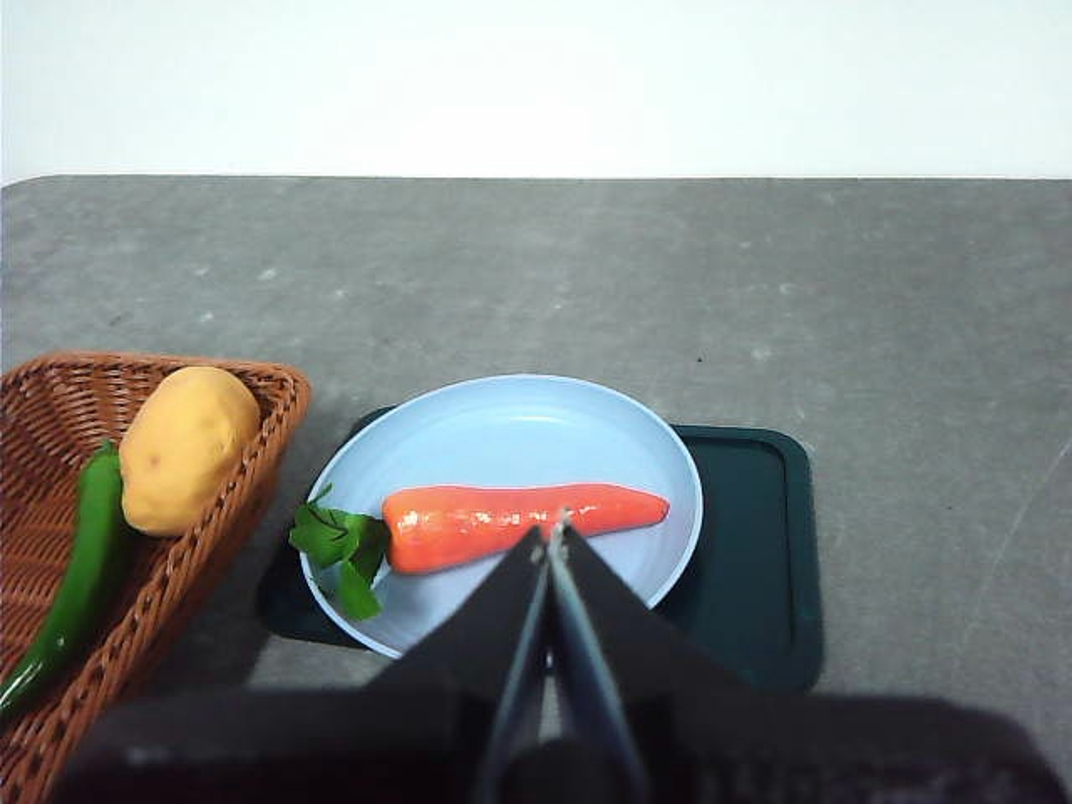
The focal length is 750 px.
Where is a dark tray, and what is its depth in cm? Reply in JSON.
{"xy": [742, 602], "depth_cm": 34.8}
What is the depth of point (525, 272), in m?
0.611
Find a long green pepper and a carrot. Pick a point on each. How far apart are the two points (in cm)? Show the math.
Long green pepper: pixel (103, 551), depth ≈ 35.4 cm
Carrot: pixel (444, 526), depth ≈ 35.0 cm
Offset in the image plane ≈ 16.0 cm
Depth offset = 35.4 - 35.0 = 0.4 cm
Distance = √(offset in the image plane² + depth offset²) = √(16.0² + 0.4²) = 16.0 cm
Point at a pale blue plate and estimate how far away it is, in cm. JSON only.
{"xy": [515, 427], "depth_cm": 44.3}
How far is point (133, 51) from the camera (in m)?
0.757
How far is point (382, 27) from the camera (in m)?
0.694
